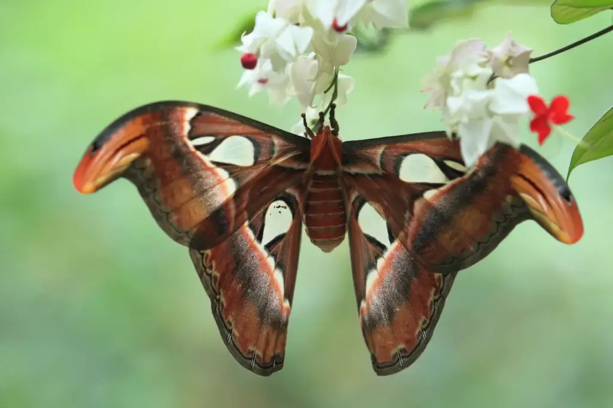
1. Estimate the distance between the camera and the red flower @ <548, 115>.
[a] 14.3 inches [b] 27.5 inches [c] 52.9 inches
a
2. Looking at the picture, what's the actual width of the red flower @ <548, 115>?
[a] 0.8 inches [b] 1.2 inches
a
